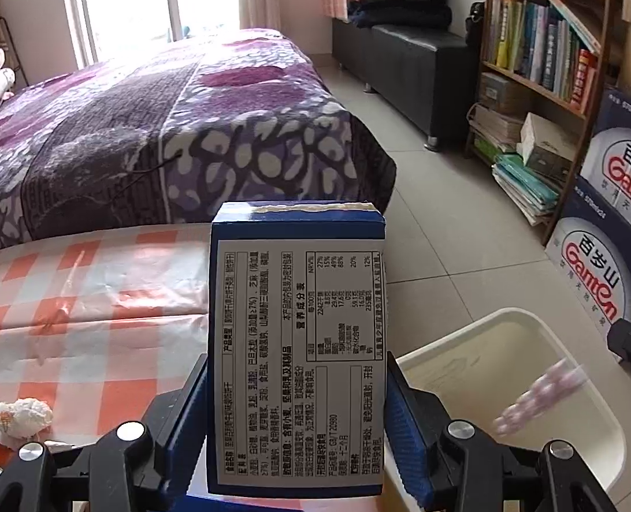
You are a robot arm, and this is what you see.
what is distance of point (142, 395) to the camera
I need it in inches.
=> Approximately 10.6 in
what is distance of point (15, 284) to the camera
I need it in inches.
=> Approximately 14.1 in
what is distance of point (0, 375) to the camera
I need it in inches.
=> Approximately 10.3 in
